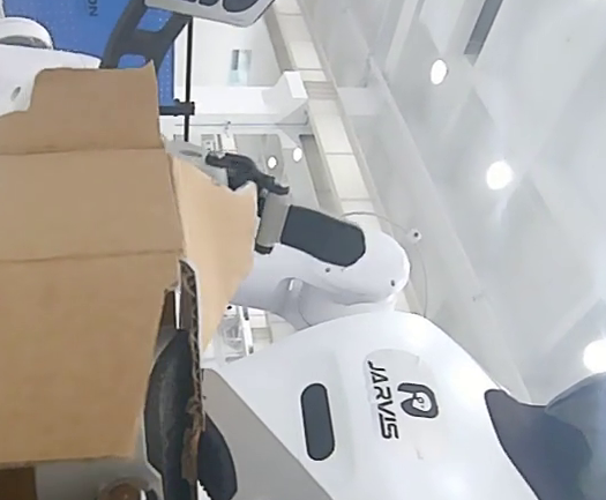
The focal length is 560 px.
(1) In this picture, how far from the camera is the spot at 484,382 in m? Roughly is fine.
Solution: Approximately 0.5m.
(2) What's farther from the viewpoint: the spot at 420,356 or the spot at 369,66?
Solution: The spot at 369,66.
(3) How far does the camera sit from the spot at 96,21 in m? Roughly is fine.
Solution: Approximately 3.0m.
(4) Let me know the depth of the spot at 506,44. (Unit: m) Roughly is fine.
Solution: Approximately 5.4m.
